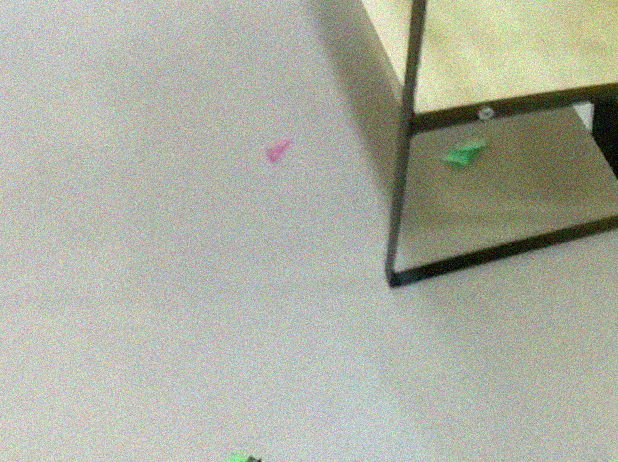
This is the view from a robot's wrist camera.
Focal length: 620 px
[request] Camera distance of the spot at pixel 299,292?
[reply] 40.6 centimeters.
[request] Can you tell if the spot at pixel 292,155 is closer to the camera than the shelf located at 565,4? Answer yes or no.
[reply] No.
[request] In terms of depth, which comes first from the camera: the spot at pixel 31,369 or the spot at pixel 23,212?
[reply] The spot at pixel 31,369.
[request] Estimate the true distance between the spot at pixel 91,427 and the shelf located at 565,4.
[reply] 37.9 centimeters.
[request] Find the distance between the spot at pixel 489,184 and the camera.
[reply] 42.2 centimeters.
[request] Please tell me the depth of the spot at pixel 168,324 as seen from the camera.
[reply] 41.4 centimeters.
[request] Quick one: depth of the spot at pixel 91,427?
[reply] 38.5 centimeters.
